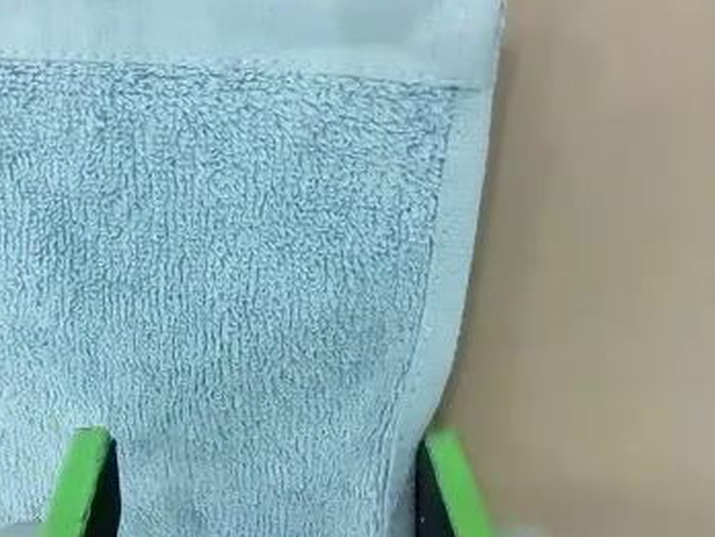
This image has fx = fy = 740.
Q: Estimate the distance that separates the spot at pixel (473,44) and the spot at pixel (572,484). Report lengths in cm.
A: 9.8 cm.
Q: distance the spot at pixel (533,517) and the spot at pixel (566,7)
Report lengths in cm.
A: 11.0 cm.
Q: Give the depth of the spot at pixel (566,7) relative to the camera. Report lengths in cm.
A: 13.2 cm.
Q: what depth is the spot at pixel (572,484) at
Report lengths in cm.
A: 16.0 cm.
